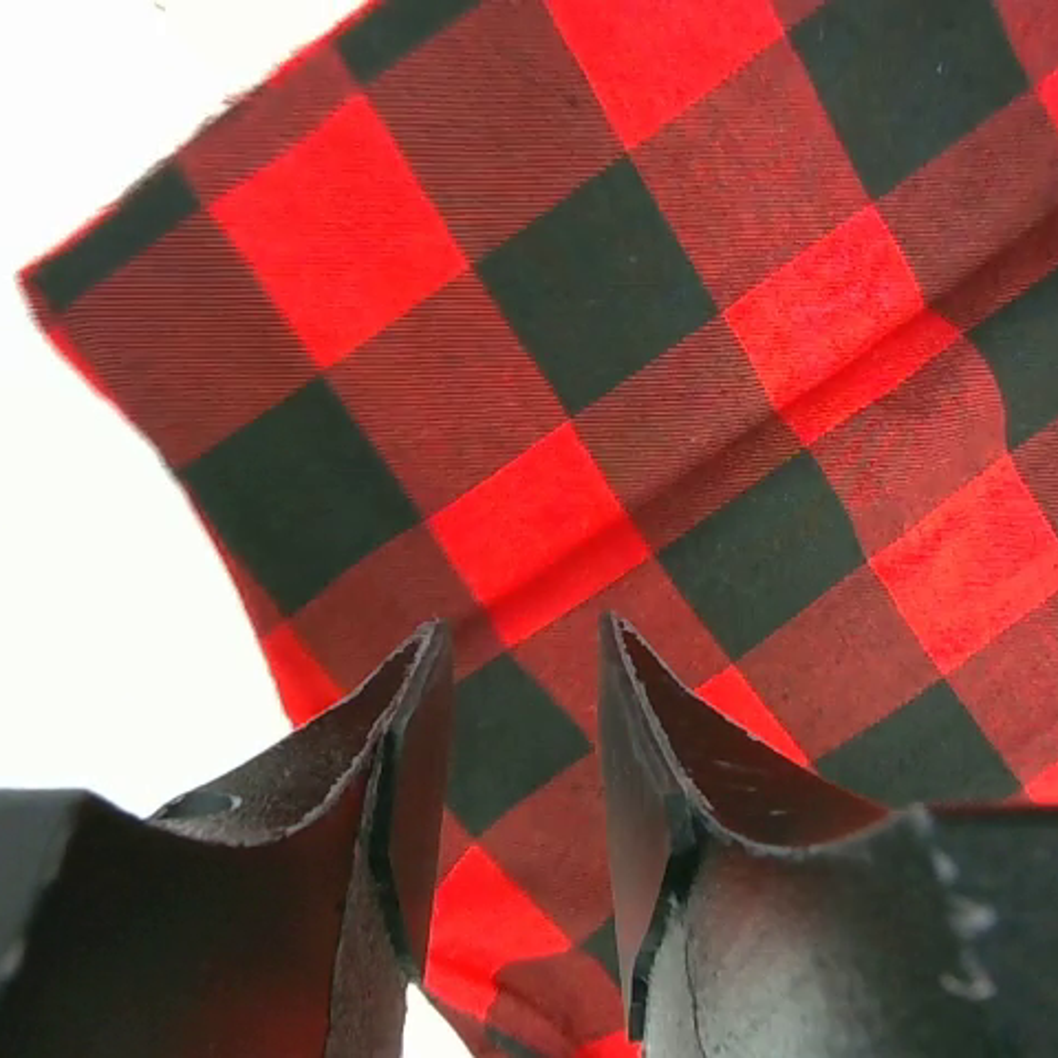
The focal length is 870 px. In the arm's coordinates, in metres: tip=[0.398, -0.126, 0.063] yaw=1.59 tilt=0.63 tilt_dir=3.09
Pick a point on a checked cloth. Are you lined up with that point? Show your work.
Checked cloth: pixel (779, 331)
Spot straight below the gripper: (512, 560)
Gap right in the image: about 0.058 m
Gap up in the image: about 0.051 m
Image right, in the arm's axes = (cos(yaw), sin(yaw)) = (cos(1.59), sin(1.59)) = (-0.019, 1.000)
Image up, in the arm's axes = (-sin(yaw), cos(yaw)) = (-1.000, -0.019)
Move = gap right * image right + gap up * image up = 0.058 * (-0.019, 1.000) + 0.051 * (-1.000, -0.019) = (-0.052, 0.057) m
New position = tip + move = (0.398, -0.126) + (-0.052, 0.057) = (0.346, -0.069) m
Length of the move = sqrt((-0.052)^2 + 0.057^2) = 0.077 m
Lined up (within 0.02 m)? 0.077 >= 0.02, so no
